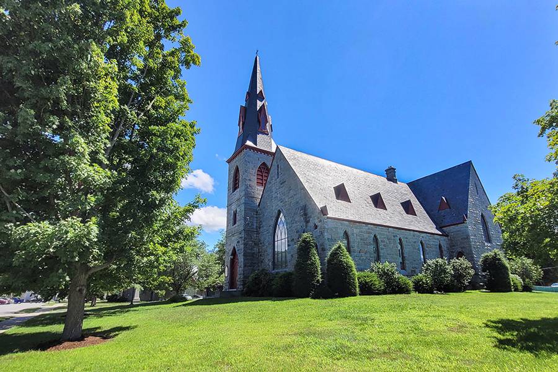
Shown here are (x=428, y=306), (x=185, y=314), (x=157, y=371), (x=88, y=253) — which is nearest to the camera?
(x=157, y=371)

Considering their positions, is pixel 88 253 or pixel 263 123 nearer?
pixel 88 253

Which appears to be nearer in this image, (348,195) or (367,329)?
(367,329)

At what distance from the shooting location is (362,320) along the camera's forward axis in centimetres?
829

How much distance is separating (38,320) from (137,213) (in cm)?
1335

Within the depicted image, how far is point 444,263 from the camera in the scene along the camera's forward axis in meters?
18.4

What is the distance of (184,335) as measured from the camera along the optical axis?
26.0 ft

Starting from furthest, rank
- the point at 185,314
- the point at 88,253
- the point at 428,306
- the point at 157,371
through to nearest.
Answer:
the point at 185,314
the point at 428,306
the point at 88,253
the point at 157,371

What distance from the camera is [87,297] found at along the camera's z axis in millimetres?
10539

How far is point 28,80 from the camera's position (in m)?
6.88

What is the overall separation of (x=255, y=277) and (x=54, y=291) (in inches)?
521

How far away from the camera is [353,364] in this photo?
4.95 metres

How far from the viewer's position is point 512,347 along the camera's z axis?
557cm

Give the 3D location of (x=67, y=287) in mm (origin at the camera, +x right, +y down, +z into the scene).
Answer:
(-6912, 3309, 9367)

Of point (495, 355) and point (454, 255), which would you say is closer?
point (495, 355)

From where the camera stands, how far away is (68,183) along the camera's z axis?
286 inches

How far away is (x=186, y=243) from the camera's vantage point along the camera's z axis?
10.1 metres

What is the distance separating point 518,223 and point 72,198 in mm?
12396

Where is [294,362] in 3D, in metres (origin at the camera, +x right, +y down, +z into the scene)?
(0.28, 3.16, 5.14)

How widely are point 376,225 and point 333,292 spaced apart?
21.8 feet

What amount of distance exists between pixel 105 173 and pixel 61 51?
122 inches

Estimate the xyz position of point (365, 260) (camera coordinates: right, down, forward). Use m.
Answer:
(5.61, 4.81, 18.61)

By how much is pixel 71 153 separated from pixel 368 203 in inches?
758
